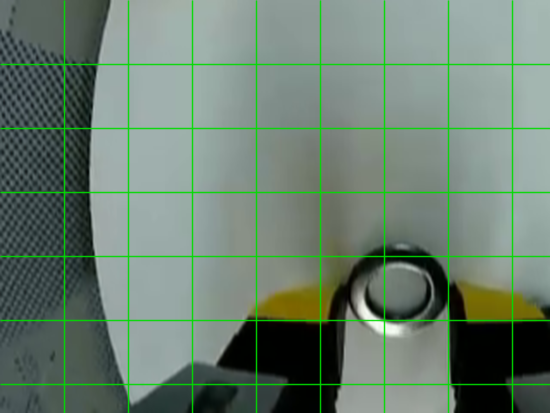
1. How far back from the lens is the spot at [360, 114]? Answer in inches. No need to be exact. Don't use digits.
Five inches
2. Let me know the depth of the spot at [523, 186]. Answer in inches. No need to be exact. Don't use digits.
Four inches
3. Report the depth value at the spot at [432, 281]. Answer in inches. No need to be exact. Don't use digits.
Five inches
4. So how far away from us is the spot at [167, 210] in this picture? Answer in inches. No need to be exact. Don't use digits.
Six inches
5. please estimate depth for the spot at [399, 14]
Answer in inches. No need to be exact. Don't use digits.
Four inches
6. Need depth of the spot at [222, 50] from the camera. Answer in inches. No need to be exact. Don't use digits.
Five inches
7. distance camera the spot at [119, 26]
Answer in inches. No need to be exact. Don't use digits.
Six inches
